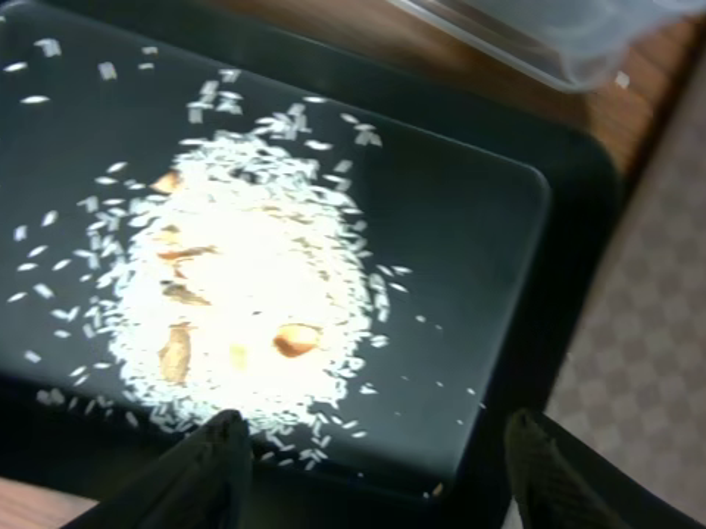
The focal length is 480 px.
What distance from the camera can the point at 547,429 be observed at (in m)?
0.079

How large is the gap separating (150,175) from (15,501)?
16.6 cm

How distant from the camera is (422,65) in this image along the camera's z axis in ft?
0.674

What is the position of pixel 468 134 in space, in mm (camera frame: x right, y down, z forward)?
(50, -56, 202)

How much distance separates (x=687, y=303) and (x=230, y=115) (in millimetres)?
227

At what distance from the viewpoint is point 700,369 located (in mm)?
223

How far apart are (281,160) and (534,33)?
12.0 cm

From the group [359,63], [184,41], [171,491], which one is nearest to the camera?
[171,491]

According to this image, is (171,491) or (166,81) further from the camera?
(166,81)

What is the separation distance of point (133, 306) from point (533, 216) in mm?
182

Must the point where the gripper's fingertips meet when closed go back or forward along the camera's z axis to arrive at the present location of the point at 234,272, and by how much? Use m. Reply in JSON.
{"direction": "forward", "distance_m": 0.112}

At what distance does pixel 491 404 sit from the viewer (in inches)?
8.60

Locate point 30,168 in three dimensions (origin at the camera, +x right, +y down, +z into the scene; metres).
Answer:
(-0.136, -0.041, 0.207)

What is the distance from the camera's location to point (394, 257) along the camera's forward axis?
8.39 inches

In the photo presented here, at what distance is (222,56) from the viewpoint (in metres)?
0.199

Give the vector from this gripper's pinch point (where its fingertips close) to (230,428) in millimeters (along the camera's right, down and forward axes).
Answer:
(-26, -3, -5)

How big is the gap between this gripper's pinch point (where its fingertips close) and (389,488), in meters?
0.152

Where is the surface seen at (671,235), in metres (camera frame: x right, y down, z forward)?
(0.149, -0.013, 0.215)

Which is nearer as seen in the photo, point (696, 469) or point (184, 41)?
point (184, 41)

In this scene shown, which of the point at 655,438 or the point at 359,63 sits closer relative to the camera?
the point at 359,63

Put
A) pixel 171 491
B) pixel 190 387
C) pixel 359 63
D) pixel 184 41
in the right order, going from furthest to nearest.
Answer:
1. pixel 190 387
2. pixel 184 41
3. pixel 359 63
4. pixel 171 491

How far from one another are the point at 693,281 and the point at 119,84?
0.893 feet

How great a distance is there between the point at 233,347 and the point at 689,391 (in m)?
0.219

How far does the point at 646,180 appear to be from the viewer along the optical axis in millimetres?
212

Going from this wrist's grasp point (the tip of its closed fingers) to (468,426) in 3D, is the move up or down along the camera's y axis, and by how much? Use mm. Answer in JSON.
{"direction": "down", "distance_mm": 43}

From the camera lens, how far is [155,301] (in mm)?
212

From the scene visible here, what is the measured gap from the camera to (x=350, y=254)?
0.212 metres
